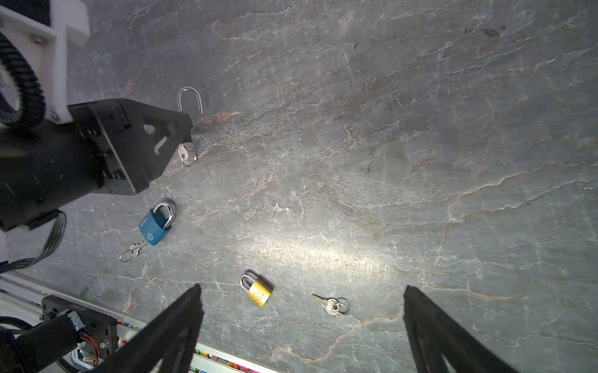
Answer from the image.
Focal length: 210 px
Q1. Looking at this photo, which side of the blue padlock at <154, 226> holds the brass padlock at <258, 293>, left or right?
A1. right

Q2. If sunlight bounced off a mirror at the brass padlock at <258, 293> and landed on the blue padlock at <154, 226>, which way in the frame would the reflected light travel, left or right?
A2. left

